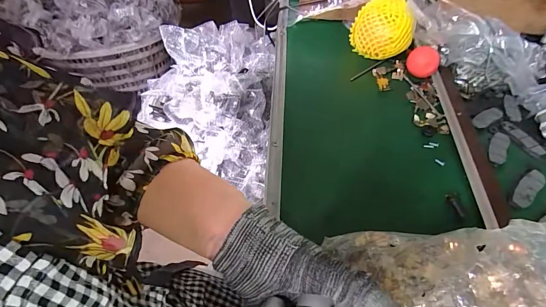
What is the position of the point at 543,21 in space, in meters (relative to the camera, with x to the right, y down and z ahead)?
(0.524, -0.255, 0.603)

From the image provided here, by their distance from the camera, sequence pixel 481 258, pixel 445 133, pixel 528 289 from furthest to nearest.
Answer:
1. pixel 445 133
2. pixel 481 258
3. pixel 528 289

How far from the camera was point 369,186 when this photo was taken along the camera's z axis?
47.6cm

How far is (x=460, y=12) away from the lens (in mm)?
524

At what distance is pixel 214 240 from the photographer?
0.237m

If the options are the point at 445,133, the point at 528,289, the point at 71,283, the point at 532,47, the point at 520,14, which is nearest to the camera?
the point at 71,283

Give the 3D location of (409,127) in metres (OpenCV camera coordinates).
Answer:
(0.212, -0.041, 0.488)

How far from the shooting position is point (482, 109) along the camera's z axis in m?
0.514

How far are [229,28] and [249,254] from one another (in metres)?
0.812

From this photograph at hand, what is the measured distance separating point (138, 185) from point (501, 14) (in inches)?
27.64

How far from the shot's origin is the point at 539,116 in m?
0.487

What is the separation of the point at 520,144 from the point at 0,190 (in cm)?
59.2

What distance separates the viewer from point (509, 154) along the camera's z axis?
0.448m

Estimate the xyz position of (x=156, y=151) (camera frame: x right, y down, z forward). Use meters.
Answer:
(-0.096, -0.002, 0.270)

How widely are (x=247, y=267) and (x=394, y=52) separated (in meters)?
0.458

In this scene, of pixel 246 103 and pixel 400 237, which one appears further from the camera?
pixel 246 103

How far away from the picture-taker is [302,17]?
0.602 metres

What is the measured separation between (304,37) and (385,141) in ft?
0.872

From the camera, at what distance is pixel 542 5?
0.583 metres

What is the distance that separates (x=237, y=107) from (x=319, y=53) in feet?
0.758

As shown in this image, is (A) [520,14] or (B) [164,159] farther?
(A) [520,14]

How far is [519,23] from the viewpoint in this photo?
60.7 cm

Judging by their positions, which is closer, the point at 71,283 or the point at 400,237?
the point at 71,283
